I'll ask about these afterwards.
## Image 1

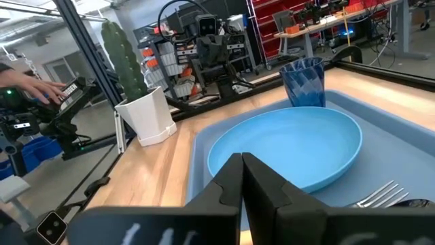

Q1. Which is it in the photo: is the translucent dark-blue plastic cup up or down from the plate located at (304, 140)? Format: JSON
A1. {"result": "up"}

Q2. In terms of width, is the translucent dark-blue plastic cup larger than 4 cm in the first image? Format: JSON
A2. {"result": true}

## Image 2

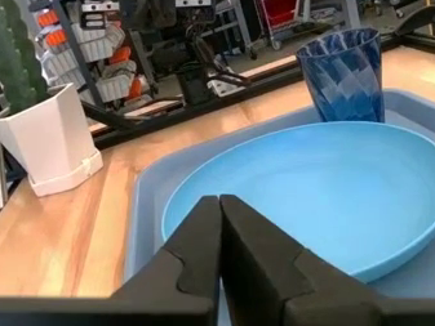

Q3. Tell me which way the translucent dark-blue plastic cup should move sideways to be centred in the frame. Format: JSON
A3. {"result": "left"}

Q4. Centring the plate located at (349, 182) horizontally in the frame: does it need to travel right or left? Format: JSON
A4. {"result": "left"}

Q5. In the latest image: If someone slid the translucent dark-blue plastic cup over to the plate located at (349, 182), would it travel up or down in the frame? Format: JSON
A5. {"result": "down"}

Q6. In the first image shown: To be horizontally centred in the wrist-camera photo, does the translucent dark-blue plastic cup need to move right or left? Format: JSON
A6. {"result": "left"}

